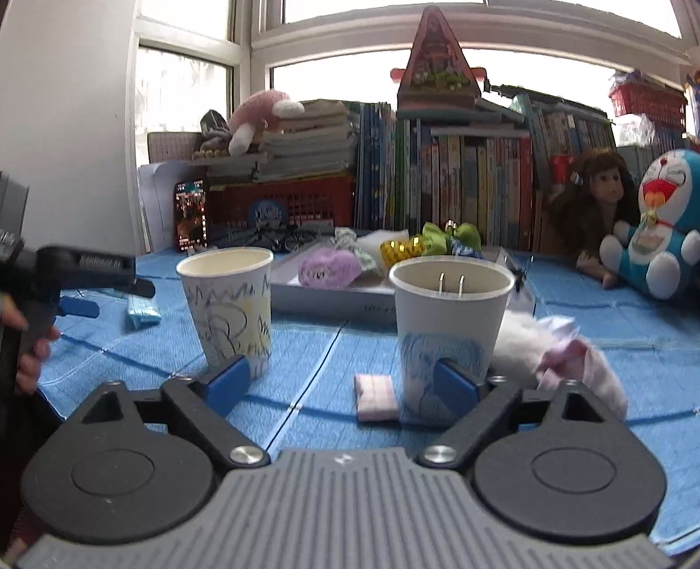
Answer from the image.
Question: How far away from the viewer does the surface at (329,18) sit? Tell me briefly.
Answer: Depth: 707mm.

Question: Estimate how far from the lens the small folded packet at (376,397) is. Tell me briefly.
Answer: Approximately 214mm.

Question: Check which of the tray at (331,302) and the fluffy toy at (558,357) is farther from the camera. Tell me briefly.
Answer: That would be the tray.

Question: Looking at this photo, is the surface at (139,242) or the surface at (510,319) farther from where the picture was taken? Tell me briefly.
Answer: The surface at (139,242), it's more distant.

